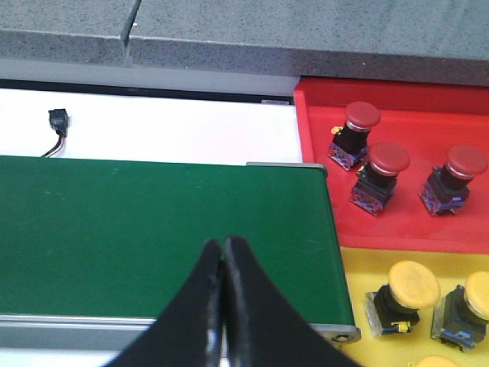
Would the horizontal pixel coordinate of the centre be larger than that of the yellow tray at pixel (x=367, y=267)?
no

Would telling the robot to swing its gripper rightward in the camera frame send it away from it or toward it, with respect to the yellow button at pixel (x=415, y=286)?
toward it

